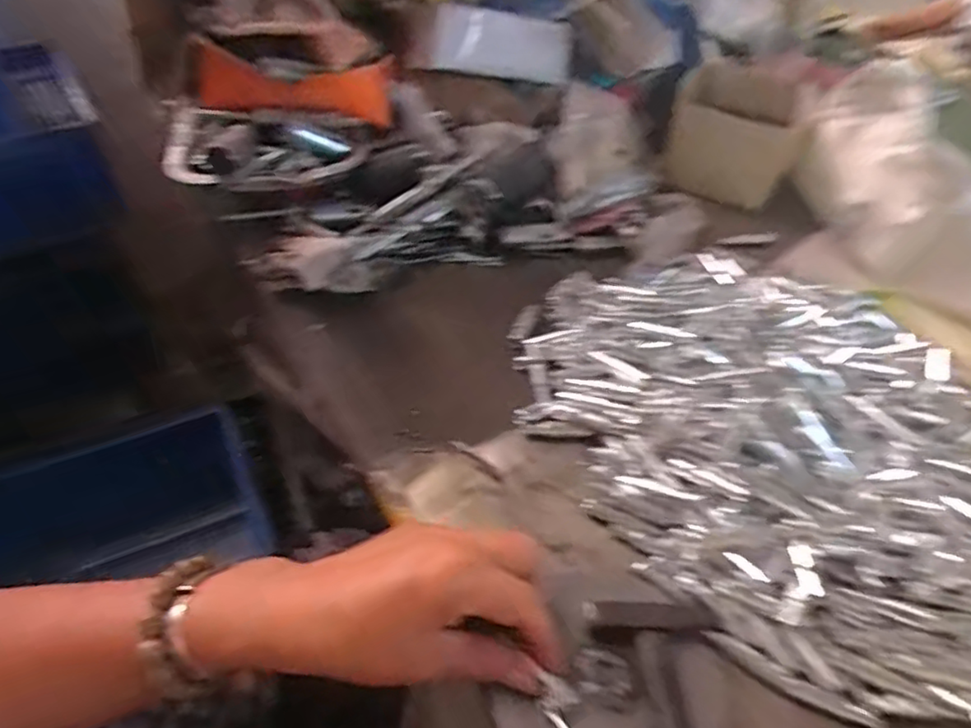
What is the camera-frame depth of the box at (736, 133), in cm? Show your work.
Edges: (755, 66), (714, 201)
Real size across the line of sight ≈ 17.8 cm
Size in the image = sqrt((755 - 714)^2 + (201 - 66)^2) = 141 px
Focal length ≈ 620 px
Depth = focal length * real size / size in the image = 620 * 17.8 / 141 = 78.3 cm
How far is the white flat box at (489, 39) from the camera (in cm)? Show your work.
Edges: (431, 35), (570, 54)
Real size across the line of sight ≈ 15.7 cm
Size in the image = sqrt((570 - 431)^2 + (54 - 35)^2) = 140 px
Depth = focal length * real size / size in the image = 620 * 15.7 / 140 = 69.5 cm
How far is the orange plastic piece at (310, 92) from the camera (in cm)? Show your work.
Edges: (194, 73), (390, 91)
Real size across the line of sight ≈ 19.6 cm
Size in the image = sqrt((390 - 194)^2 + (91 - 73)^2) = 197 px
Depth = focal length * real size / size in the image = 620 * 19.6 / 197 = 61.7 cm
